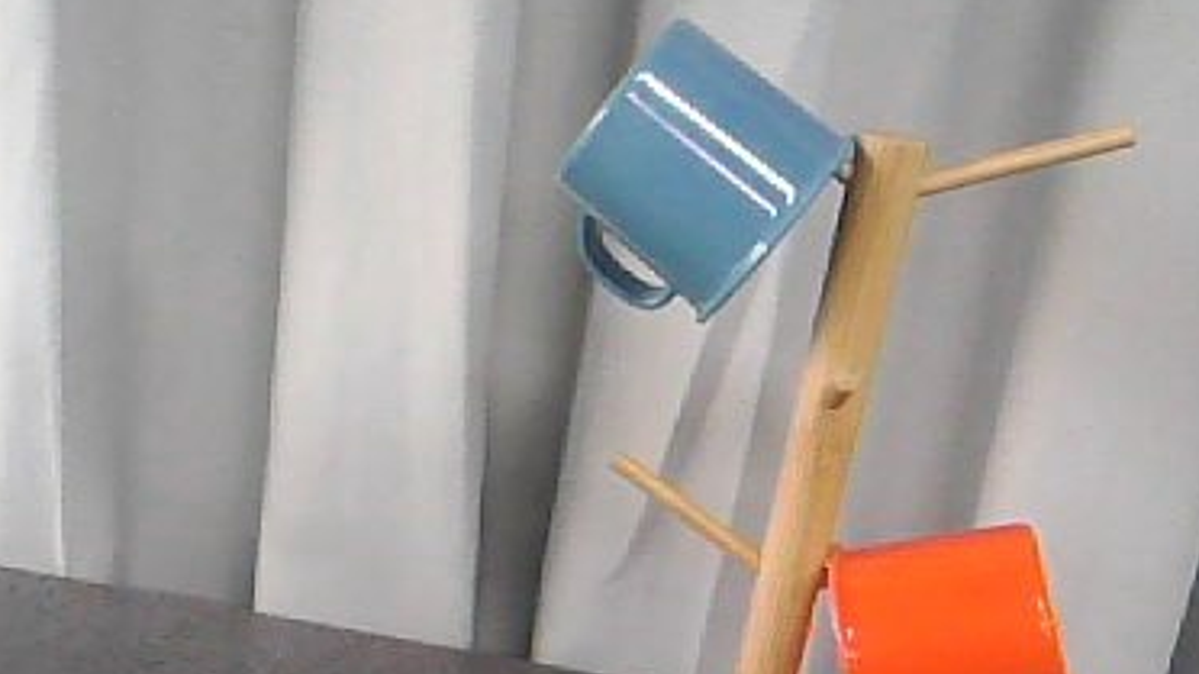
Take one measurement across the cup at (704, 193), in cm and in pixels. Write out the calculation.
Real size ≈ 6.5 cm
Edge pixels: (601, 111), (770, 246)
Apparent size = sqrt((770 - 601)^2 + (246 - 111)^2) = 216 px
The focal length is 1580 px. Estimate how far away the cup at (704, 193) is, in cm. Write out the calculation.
Depth = focal length * real size / apparent size = 1580 * 6.5 / 216 = 47.5 cm
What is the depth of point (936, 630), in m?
0.512
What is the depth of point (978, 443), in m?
0.688
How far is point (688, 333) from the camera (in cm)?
65.1
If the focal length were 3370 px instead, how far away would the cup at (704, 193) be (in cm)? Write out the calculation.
Depth = focal length * real size / apparent size = 3370 * 6.5 / 216 = 101.4 cm
